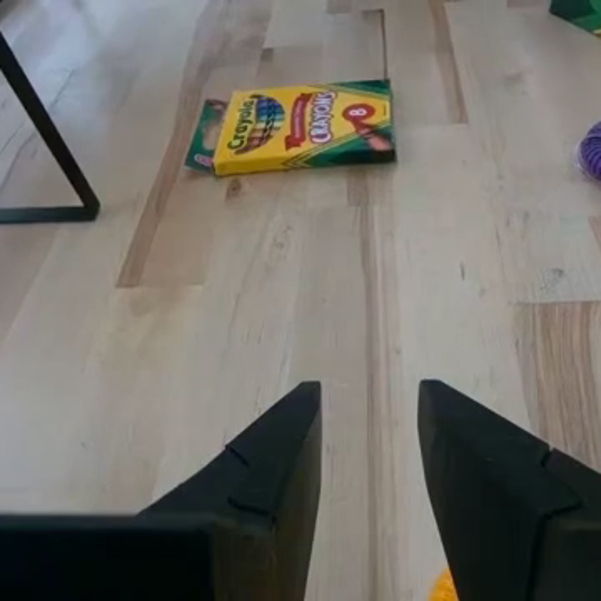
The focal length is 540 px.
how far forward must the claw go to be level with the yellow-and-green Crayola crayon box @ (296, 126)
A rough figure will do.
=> 22 cm more.
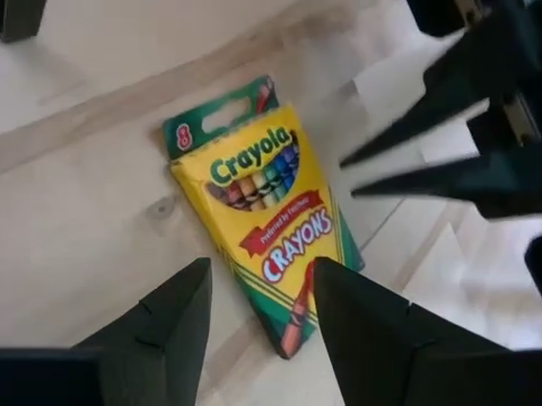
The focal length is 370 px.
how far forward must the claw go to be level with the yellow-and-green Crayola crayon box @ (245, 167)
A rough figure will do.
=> 6 cm more.
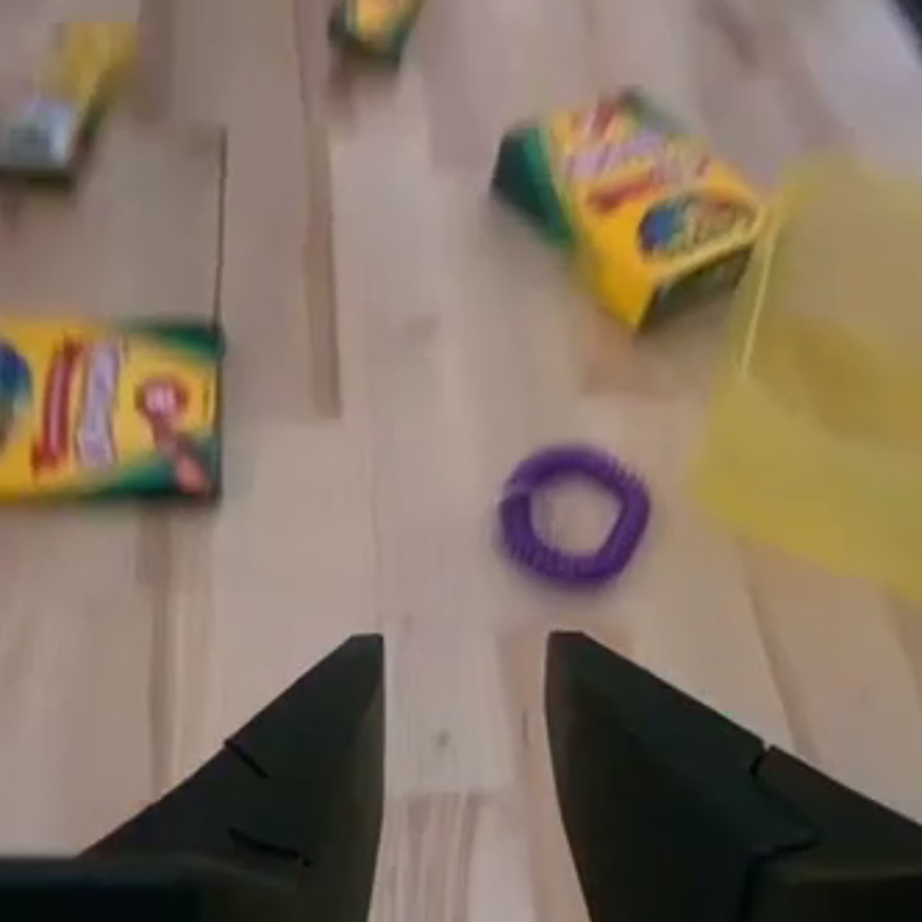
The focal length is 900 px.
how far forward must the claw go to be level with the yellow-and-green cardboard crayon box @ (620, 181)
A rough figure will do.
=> 28 cm more.
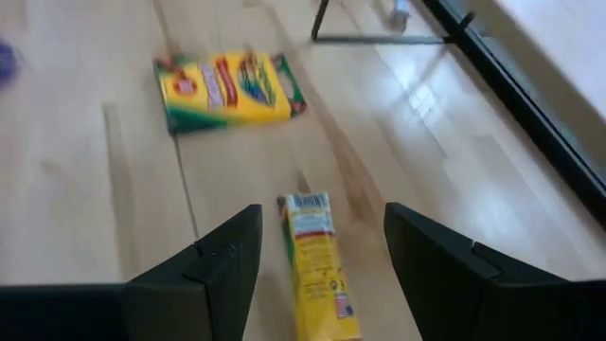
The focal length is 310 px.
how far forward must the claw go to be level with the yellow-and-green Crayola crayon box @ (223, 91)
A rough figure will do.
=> 16 cm more.
